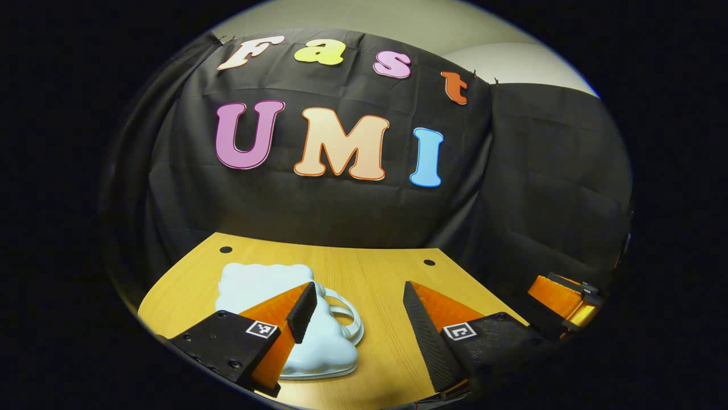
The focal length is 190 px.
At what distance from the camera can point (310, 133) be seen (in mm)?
586

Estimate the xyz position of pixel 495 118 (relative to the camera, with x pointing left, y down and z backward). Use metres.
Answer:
(-0.689, -0.537, -0.652)

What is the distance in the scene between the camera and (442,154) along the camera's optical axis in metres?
0.71

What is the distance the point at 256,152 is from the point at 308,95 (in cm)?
31.1

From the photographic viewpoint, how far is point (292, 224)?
0.68m

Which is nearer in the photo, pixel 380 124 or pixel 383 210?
pixel 380 124

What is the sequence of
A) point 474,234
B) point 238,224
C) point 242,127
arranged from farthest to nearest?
point 474,234, point 238,224, point 242,127

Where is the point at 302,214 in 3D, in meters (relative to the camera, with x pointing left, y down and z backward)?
(0.234, 0.026, -0.673)

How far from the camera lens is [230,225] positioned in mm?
632

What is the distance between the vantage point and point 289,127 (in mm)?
565

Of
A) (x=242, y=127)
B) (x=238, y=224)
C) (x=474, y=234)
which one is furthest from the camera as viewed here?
(x=474, y=234)

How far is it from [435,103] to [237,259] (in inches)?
42.20

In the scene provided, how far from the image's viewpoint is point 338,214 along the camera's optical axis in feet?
2.29

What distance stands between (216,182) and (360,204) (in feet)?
2.04

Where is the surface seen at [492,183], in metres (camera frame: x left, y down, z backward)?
(-0.632, -0.144, -0.720)

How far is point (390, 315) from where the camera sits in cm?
38.8

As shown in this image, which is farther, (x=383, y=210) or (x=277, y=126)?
(x=383, y=210)

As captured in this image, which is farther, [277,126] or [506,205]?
[506,205]

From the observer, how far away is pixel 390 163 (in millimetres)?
682

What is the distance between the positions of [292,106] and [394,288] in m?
0.81

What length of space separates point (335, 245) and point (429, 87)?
35.91 inches

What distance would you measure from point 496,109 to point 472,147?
1.106 feet

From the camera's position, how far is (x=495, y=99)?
617 millimetres
